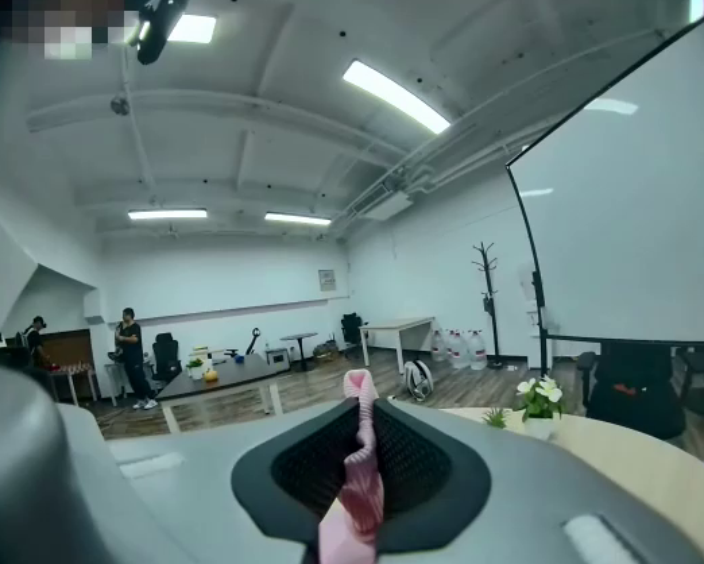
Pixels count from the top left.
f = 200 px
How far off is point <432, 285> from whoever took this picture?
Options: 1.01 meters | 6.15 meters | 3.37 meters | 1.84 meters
3.37 meters
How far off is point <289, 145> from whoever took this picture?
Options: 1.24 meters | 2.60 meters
2.60 meters
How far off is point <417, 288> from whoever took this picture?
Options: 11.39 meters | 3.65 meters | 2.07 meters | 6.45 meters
3.65 meters
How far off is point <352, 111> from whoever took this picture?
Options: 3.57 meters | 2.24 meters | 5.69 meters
2.24 meters
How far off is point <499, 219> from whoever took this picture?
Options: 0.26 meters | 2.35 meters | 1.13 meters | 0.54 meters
2.35 meters
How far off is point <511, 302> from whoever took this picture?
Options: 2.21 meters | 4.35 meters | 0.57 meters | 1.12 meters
2.21 meters
